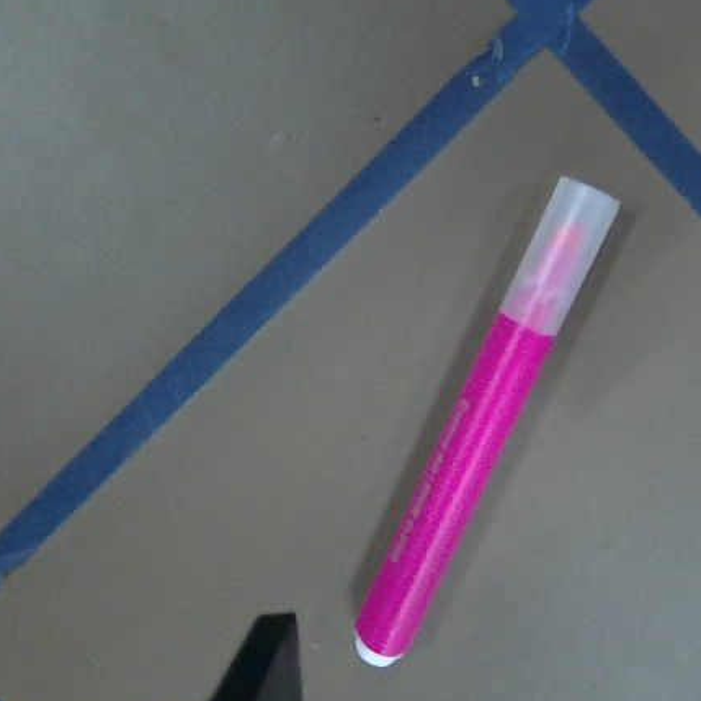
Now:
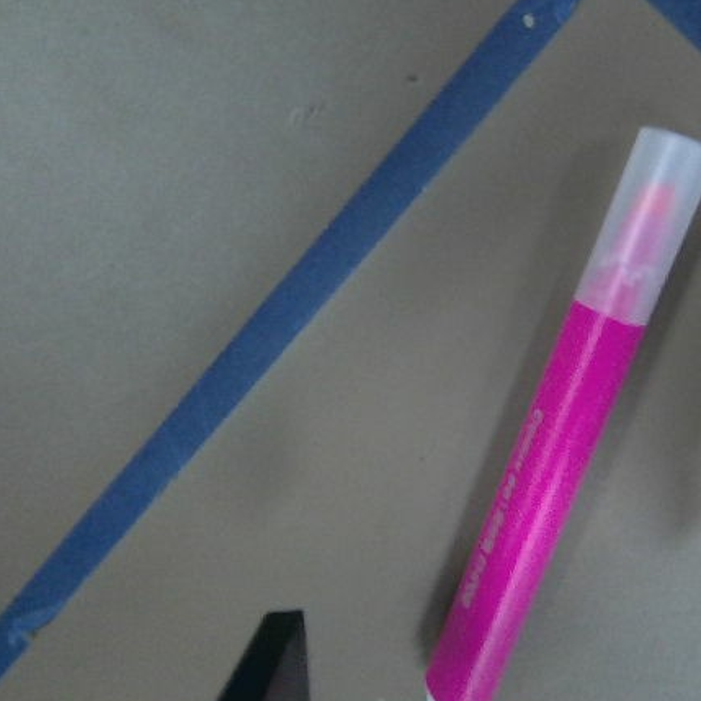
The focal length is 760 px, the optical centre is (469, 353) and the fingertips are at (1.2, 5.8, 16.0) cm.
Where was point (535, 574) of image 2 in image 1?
[454, 536]
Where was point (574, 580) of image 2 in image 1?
[487, 544]
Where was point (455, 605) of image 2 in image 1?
[385, 561]
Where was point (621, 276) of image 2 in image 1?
[538, 295]
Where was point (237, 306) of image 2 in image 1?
[214, 296]
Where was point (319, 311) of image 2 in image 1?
[284, 305]
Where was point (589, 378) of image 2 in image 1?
[507, 376]
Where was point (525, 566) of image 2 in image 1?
[446, 528]
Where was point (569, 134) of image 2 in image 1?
[503, 175]
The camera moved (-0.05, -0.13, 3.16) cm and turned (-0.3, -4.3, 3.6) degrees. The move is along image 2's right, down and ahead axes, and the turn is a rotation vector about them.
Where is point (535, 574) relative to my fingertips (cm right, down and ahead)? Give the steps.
Same point in image 1: (454, 536)
Lens distortion: small
Without the rotation = (454, 536) rotated by (0.3, 4.3, -3.6) degrees = (522, 531)
Disparity in y = 531 − 574 = -43 px
Pixels from centre = 531 − 353 = 178 px
Depth = (focal length × move down − pixels from centre × move ahead) ÷ disparity = (760 × (-0.13) − 178 × 3.16) ÷ (-43) = (-98.8 − 562.48) ÷ (-43) = -661.28 ÷ (-43) = 15.4 cm
Right of the camera = (x − centre x) × depth ÷ focal length = (535 − 469) × 15.4 ÷ 760 = 1.3 cm
Down from the camera = (y − centre y) × depth ÷ focal length = (574 − 353) × 15.4 ÷ 760 = 4.5 cm
From the fingertips = (right, down, depth) − fingertips = (1.3, 4.5, 15.4) − (1.2, 5.8, 16.0) = (0.1, -1.3, -0.6) cm
Between the fingers? maybe
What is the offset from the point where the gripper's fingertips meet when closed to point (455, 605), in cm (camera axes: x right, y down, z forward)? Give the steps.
Same point in image 1: (385, 561)
Lens distortion: small
Without the rotation = (385, 561) rotated by (0.3, 4.3, -3.6) degrees = (455, 559)
Disparity in y = 559 − 605 = -46 px
Pixels from centre = 559 − 353 = 206 px
Depth = (focal length × move down − pixels from centre × move ahead) ÷ disparity = (760 × (-0.13) − 206 × 3.16) ÷ (-46) = (-98.8 − 650.96) ÷ (-46) = -749.76 ÷ (-46) = 16.3 cm
Right of the camera = (x − centre x) × depth ÷ focal length = (455 − 469) × 16.3 ÷ 760 = -0.3 cm
Down from the camera = (y − centre y) × depth ÷ focal length = (605 − 353) × 16.3 ÷ 760 = 5.4 cm
From the fingertips = (right, down, depth) − fingertips = (-0.3, 5.4, 16.3) − (1.2, 5.8, 16.0) = (-1.5, -0.4, 0.3) cm
Between the fingers? yes
